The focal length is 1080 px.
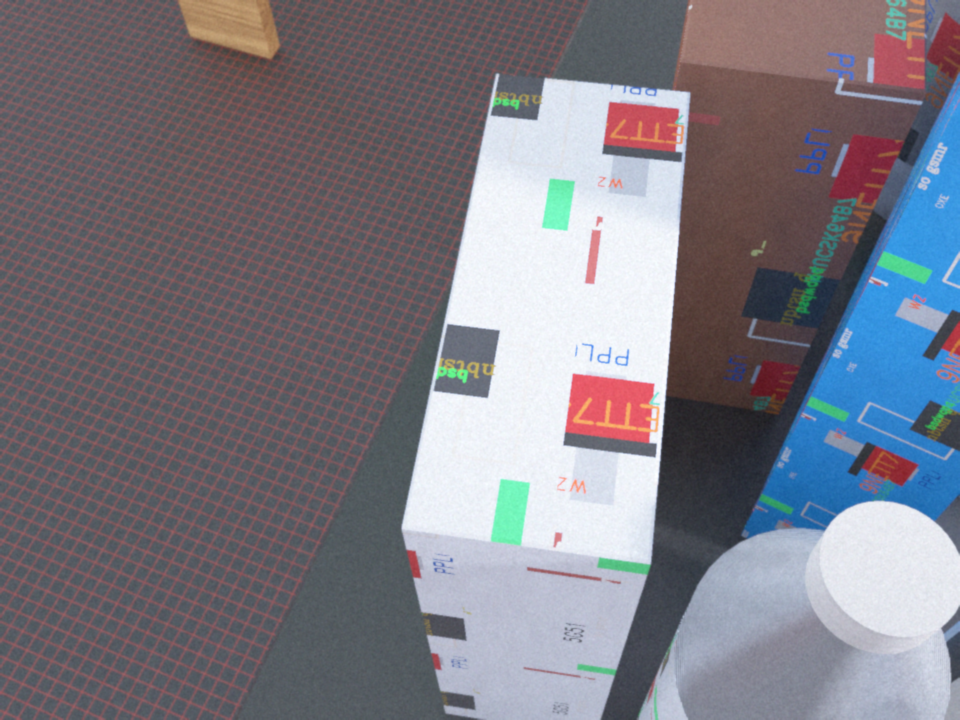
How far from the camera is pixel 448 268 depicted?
4.987ft

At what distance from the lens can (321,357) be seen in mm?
1451

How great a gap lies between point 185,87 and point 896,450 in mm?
1559

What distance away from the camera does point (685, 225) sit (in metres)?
0.388

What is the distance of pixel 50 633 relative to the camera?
1.268m

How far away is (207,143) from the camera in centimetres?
165.0

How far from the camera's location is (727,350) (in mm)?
452

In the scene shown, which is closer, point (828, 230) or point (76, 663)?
point (828, 230)

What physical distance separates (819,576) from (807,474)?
16.9 cm

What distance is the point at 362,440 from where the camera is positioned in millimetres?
1386

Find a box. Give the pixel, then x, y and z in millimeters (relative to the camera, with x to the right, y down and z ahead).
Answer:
(549,400), at (18, 10, 271)

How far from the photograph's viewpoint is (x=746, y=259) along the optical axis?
398mm

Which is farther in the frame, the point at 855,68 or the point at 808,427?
the point at 808,427

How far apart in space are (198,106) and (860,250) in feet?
4.465

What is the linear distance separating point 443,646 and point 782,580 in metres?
0.123

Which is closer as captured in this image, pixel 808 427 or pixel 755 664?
pixel 755 664

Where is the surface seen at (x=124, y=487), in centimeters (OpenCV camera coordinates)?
(-45.0, 16.1, 136.1)

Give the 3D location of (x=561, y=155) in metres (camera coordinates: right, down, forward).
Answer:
(0.024, -0.059, 0.312)
